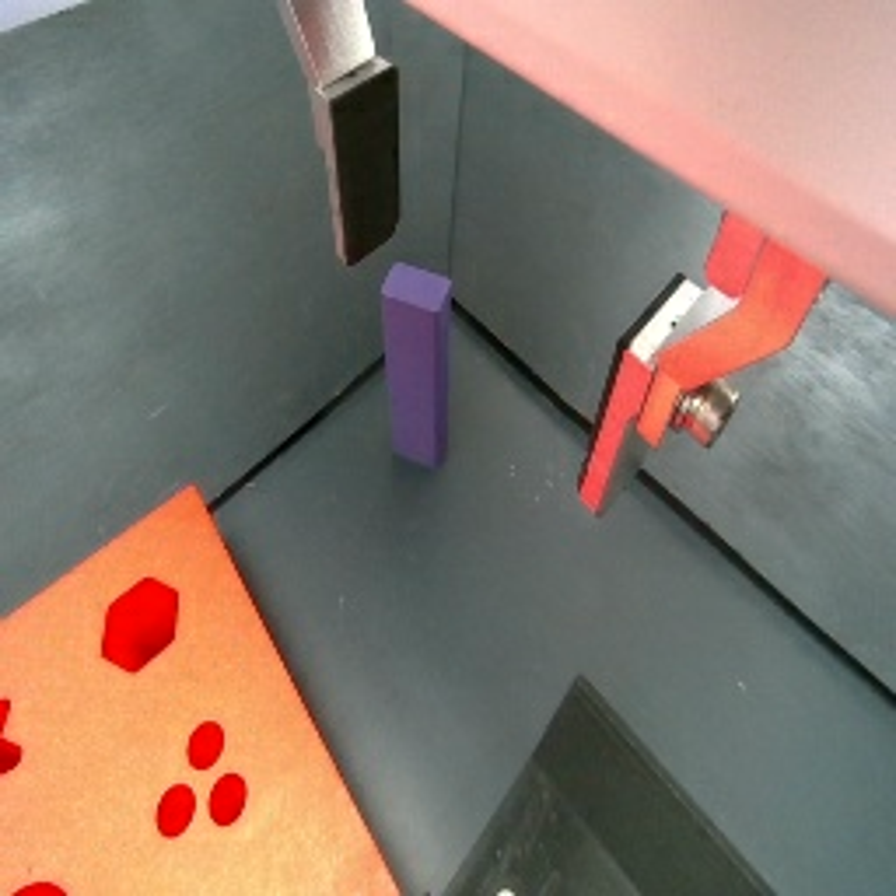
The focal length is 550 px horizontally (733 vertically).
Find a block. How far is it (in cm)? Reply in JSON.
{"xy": [414, 302], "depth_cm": 27.5}
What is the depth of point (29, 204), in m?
0.28
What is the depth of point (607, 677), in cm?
29.1
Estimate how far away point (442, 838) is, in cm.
25.5
